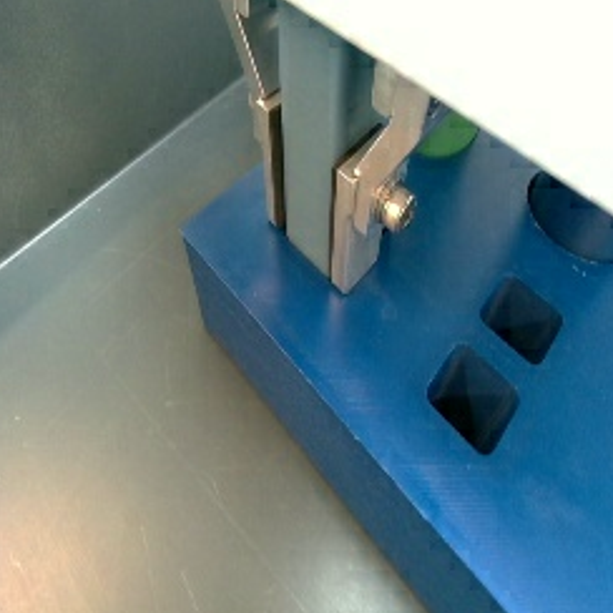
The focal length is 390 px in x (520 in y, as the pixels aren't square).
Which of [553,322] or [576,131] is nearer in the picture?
[576,131]

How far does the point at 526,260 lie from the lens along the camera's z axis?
0.150 m

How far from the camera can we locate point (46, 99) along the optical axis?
0.675ft

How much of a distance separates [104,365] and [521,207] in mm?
191

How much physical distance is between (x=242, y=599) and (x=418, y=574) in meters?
0.062

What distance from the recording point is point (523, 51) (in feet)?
0.205

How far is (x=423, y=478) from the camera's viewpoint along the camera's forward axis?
113 mm

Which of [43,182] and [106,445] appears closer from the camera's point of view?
[106,445]

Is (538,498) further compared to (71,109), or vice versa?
(71,109)

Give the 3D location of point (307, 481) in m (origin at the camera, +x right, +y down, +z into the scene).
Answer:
(0.001, 0.053, 0.159)

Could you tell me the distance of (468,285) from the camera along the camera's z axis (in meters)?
0.145

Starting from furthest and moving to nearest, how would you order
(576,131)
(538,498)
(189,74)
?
(189,74)
(538,498)
(576,131)

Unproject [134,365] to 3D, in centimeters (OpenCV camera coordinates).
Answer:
(-8.1, 2.1, 18.2)

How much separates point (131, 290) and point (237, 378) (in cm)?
7.0

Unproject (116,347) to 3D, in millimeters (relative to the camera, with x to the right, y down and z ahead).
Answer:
(-91, 15, 186)

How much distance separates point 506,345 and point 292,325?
0.073 metres

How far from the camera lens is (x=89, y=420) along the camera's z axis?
0.169m

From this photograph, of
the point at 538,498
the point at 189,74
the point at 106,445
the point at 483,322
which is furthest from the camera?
the point at 189,74

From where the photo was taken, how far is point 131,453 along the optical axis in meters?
0.163

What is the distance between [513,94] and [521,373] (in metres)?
0.084

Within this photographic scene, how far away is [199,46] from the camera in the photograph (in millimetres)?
263

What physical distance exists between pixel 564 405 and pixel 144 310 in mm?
180

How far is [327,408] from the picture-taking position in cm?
12.5
